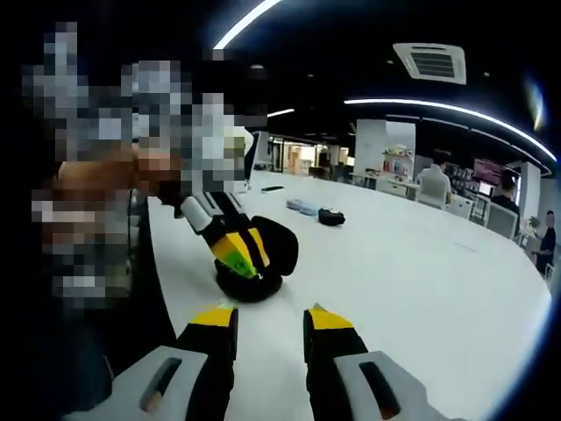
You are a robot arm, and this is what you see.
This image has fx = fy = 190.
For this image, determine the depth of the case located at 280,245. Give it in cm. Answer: That's 20.4cm.
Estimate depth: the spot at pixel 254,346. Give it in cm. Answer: Estimated at 12.8cm.
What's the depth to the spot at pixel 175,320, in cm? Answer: About 14.2cm.
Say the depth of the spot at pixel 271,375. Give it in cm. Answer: Its depth is about 10.2cm.
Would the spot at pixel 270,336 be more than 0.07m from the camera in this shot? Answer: yep
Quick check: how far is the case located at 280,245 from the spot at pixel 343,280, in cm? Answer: roughly 9.6cm
